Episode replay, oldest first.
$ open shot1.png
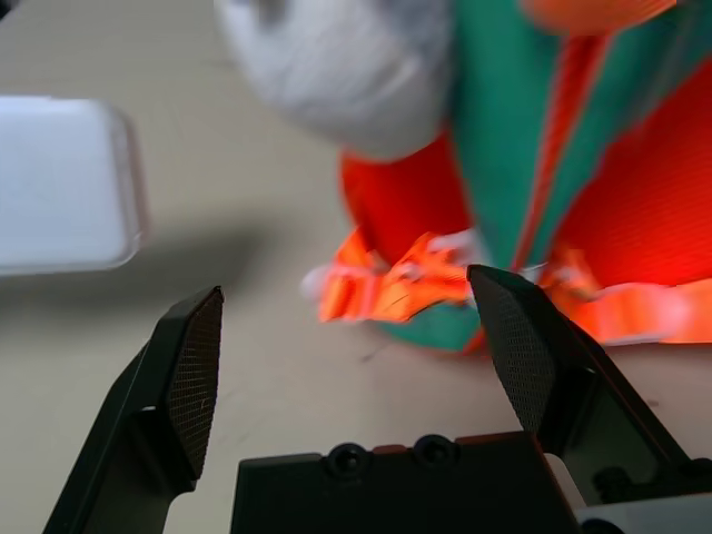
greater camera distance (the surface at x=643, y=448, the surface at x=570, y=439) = The surface at x=570, y=439
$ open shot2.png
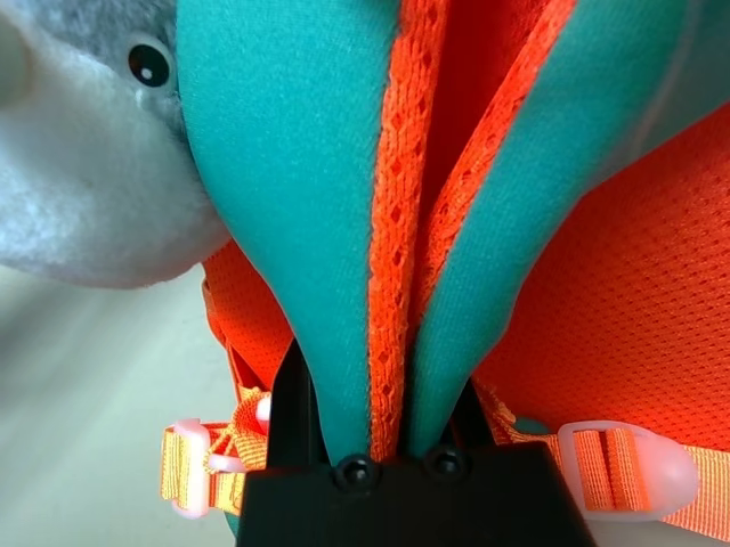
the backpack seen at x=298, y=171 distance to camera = 6.0 cm
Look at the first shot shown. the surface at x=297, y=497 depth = 6.3 cm
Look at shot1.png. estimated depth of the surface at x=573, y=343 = 9.3 cm
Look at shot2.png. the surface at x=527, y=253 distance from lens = 6.3 cm
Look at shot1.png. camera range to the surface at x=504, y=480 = 6.3 cm
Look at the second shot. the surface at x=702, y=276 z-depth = 9.7 cm
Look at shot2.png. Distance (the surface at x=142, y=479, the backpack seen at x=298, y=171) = 25.8 cm
